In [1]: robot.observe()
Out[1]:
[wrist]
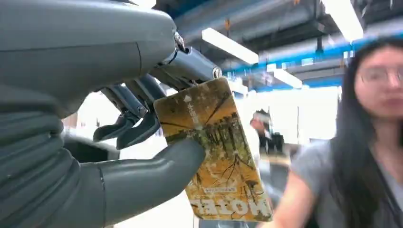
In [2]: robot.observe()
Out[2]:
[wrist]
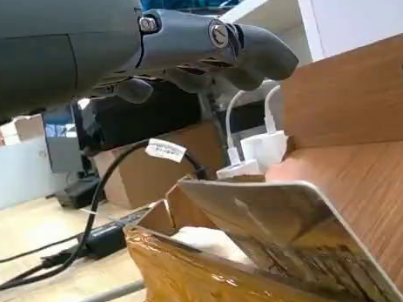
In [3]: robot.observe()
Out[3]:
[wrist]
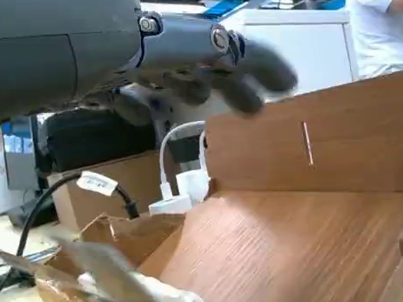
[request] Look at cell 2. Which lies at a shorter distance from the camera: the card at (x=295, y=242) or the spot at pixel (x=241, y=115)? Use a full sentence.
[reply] Between the card at (x=295, y=242) and the spot at pixel (x=241, y=115), the one that comes first in depth is the card at (x=295, y=242).
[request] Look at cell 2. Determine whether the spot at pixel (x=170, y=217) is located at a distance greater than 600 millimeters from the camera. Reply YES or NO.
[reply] NO.
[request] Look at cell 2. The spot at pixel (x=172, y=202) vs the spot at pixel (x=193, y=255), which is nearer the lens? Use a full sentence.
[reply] In the depth comparison of the spot at pixel (x=172, y=202) and the spot at pixel (x=193, y=255), the closer one is the spot at pixel (x=193, y=255).
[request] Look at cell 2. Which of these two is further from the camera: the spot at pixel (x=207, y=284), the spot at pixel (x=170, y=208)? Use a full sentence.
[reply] Comparing the spot at pixel (x=170, y=208) and the spot at pixel (x=207, y=284), the more distant object is the spot at pixel (x=170, y=208).
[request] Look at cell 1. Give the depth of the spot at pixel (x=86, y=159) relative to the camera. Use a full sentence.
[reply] The camera sees the spot at pixel (x=86, y=159) at a depth of 718 millimeters.
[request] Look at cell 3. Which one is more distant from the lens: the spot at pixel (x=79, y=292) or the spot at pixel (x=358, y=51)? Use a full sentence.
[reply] Checking the spot at pixel (x=79, y=292) against the spot at pixel (x=358, y=51), the farther from the camera turns out to be the spot at pixel (x=358, y=51).
